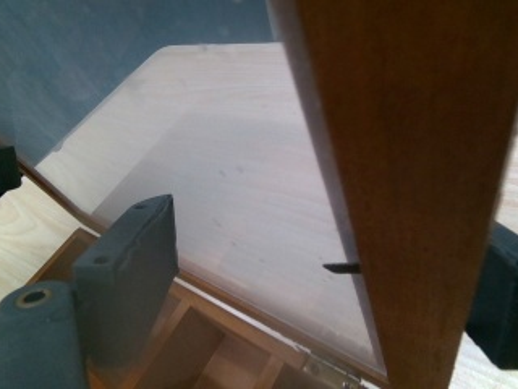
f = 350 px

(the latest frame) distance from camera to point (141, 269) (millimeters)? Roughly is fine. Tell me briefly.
80 millimetres from the camera.
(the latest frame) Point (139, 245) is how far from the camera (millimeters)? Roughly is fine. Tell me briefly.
It's 80 millimetres away.
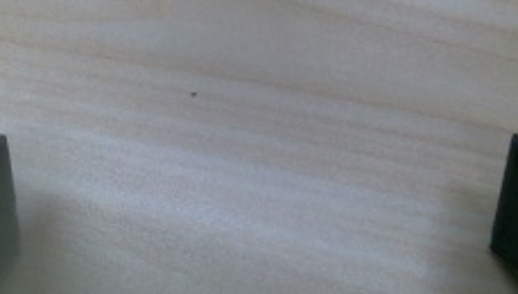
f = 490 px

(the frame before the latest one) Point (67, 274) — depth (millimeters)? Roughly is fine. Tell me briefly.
261 millimetres, roughly.
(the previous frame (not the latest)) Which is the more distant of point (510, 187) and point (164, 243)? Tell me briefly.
Point (510, 187) is the more distant one.
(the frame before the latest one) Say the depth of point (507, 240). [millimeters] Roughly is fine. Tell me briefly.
Estimated at 80 millimetres.
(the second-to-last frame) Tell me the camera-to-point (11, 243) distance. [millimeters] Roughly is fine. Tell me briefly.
The depth is 379 millimetres.
